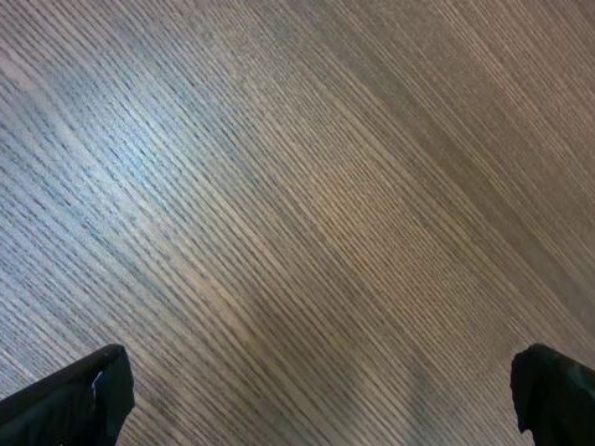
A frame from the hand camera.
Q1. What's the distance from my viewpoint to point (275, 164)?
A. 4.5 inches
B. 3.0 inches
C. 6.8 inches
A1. C

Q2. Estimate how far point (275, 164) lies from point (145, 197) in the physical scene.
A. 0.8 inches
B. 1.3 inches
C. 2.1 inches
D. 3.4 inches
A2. C

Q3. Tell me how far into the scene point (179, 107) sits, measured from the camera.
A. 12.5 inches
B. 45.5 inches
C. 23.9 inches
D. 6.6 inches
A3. D

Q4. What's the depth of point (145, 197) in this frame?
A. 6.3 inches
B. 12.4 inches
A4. A

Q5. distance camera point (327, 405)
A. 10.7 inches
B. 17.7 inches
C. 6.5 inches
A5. C

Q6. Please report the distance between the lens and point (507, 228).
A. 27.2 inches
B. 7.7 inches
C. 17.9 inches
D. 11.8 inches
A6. B

